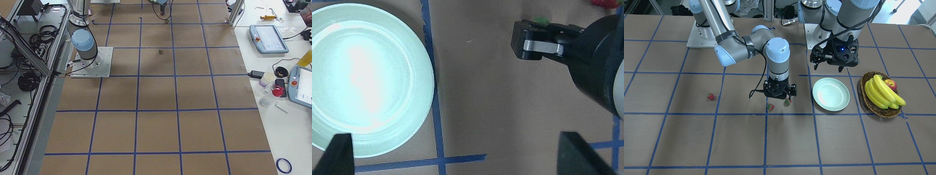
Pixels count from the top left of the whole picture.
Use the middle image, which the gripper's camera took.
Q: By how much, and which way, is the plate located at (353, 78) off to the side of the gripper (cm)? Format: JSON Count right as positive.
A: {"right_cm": -11.6}
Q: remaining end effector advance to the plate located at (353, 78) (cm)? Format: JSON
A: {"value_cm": 27.2}
